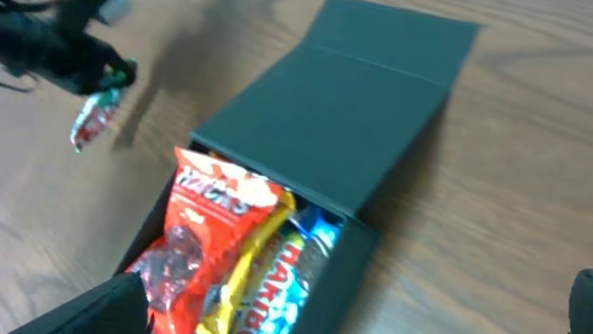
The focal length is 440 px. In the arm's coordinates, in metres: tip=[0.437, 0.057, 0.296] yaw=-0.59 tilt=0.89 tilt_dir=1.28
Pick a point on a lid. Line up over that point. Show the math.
Lid: at (321, 126)
Going straight down, the gripper lands at: (480, 329)
Error right in the picture ≈ -0.125 m
Error up in the picture ≈ 0.182 m
Picture right, in the arm's axes = (cos(yaw), sin(yaw)) = (cos(-0.59), sin(-0.59)) = (0.831, -0.556)
Picture up, in the arm's axes = (-sin(yaw), cos(yaw)) = (0.556, 0.831)
Move = error right × picture right + error up × picture up = -0.125 × (0.831, -0.556) + 0.182 × (0.556, 0.831) = (-0.003, 0.221) m
Goal = tip + move = (0.437, 0.057) + (-0.003, 0.221) = (0.434, 0.278) m
Length of the move = √((-0.003)² + 0.221²) = 0.221 m
Already lined up (within 0.02 m)? 0.221 ≥ 0.02, so no
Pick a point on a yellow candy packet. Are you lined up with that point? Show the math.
Yellow candy packet: at (226, 295)
Going straight down, the gripper lands at: (480, 329)
Error right in the picture ≈ -0.213 m
Error up in the picture ≈ 0.027 m
Picture right, in the arm's axes = (cos(yaw), sin(yaw)) = (cos(-0.59), sin(-0.59)) = (0.831, -0.556)
Picture up, in the arm's axes = (-sin(yaw), cos(yaw)) = (0.556, 0.831)
Move = error right × picture right + error up × picture up = -0.213 × (0.831, -0.556) + 0.027 × (0.556, 0.831) = (-0.162, 0.141) m
Goal = tip + move = (0.437, 0.057) + (-0.162, 0.141) = (0.275, 0.198) m
Length of the move = √((-0.162)² + 0.141²) = 0.215 m
Lined up (within 0.02 m)? 0.215 ≥ 0.02, so no
